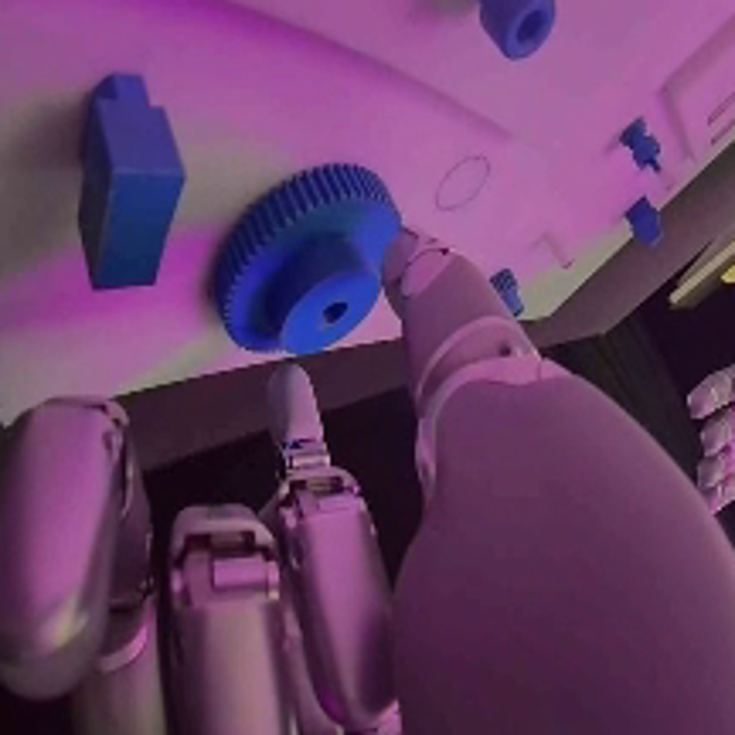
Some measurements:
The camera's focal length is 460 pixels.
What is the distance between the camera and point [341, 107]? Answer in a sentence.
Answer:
Point [341, 107] has a depth from the camera of 10.8 cm.
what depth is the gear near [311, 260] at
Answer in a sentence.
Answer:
The gear near [311, 260] has a depth from the camera of 12.2 cm.
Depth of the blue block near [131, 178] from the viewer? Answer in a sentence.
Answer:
In camera coordinates, the blue block near [131, 178] has a depth of 6.2 cm.
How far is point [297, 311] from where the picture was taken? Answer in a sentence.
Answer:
From the viewpoint of this photo, point [297, 311] is 12.5 cm away.
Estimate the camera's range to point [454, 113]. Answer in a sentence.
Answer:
Relative to the camera, point [454, 113] sits at a depth of 12.9 cm.
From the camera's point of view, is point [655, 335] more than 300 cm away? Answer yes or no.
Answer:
No.
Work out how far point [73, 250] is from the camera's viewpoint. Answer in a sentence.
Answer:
In this image, the depth of point [73, 250] is roughly 9.4 cm.
